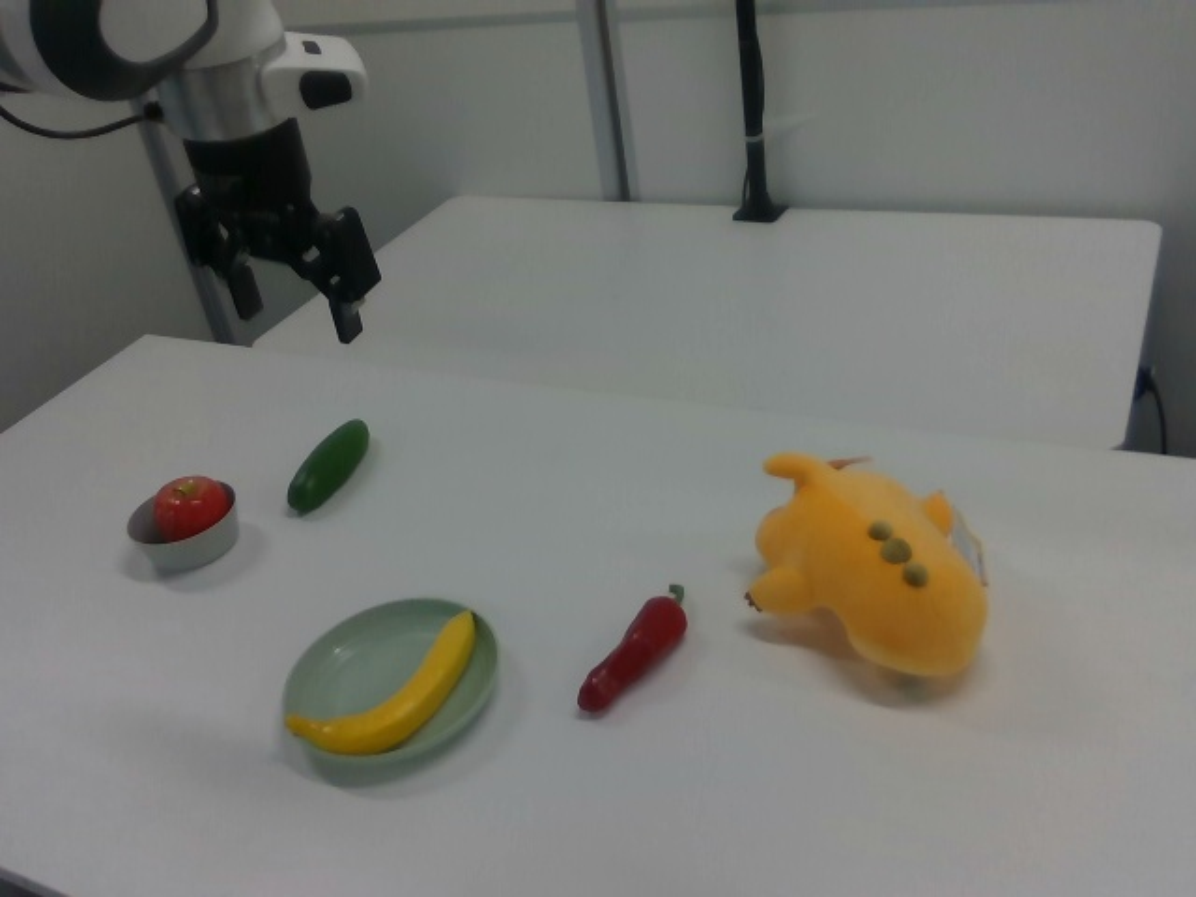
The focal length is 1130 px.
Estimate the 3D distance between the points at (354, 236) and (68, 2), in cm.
24.1
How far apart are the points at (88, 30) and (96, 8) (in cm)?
1.2
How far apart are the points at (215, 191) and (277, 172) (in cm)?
4.3
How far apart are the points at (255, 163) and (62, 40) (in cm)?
16.1
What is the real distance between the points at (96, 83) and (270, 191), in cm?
15.4
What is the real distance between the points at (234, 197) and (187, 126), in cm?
5.4
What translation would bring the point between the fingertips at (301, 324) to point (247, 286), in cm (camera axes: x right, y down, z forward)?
-4.1, -2.8, 0.1
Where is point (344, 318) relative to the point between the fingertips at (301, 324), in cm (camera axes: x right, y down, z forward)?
4.1, 0.0, -3.6
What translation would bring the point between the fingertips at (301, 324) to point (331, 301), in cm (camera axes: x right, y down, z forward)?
3.3, -1.1, -4.6
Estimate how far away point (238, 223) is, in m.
0.795
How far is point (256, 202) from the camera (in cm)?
75.0
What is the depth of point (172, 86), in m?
0.694
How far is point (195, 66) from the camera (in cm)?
68.8
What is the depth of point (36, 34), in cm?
58.1
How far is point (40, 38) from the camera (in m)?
0.582
